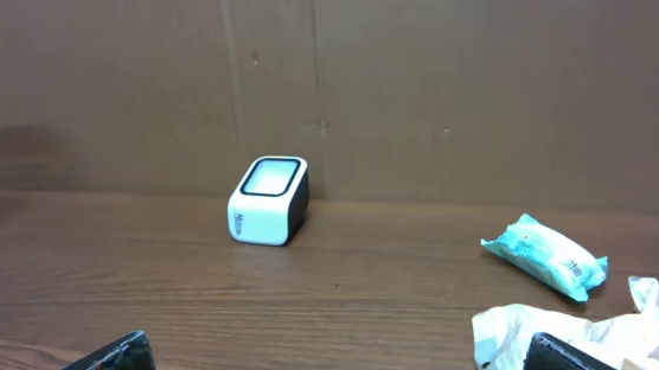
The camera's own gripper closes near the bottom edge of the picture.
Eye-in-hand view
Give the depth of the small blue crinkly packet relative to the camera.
Depth: 15.9 inches.

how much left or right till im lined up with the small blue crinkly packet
Probably 8.3 inches right.

